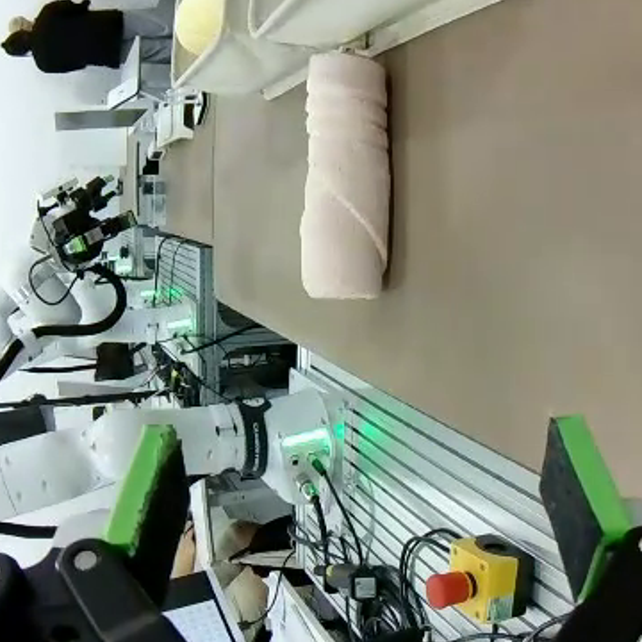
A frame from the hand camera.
Input: So how far is the white towel near (346, 118) from the yellow towel near (200, 9), in metres? Tell me briefly.
Output: Straight-line distance, the white towel near (346, 118) to the yellow towel near (200, 9): 0.336m.
